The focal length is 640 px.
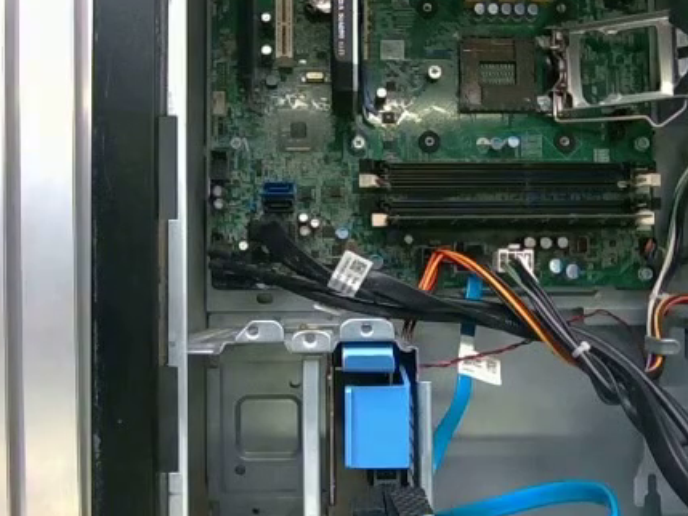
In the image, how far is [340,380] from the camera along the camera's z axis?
0.679ft

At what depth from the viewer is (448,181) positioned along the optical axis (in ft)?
1.12

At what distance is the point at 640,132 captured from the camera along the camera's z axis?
35.1cm

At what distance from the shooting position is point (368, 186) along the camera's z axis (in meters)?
0.33

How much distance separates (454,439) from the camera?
0.36 metres

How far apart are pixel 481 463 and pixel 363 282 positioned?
0.497 feet

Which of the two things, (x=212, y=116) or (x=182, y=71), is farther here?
(x=212, y=116)

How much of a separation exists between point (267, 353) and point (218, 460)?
0.213 feet

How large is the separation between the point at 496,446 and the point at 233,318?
16.5 cm

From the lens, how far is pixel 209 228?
340 mm

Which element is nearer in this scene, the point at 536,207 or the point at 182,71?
the point at 182,71

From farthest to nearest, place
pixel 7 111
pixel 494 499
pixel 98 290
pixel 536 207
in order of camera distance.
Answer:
pixel 7 111 > pixel 536 207 > pixel 494 499 > pixel 98 290

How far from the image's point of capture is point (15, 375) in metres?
0.36

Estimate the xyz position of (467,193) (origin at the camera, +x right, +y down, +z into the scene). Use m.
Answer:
(0.066, -0.035, 0.342)

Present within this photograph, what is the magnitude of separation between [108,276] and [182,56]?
2.78 inches

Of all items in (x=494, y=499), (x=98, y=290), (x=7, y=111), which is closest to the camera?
(x=98, y=290)

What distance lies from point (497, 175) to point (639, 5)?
0.13 metres

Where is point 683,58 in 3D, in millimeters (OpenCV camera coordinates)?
(175, -103, 327)

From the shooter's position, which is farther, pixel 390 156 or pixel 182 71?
pixel 390 156

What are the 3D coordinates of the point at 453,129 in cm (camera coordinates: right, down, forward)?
(6.0, -7.0, 35.0)

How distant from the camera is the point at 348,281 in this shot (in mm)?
276

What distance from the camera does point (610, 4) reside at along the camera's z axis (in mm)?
353

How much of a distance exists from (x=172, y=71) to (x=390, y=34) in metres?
0.19
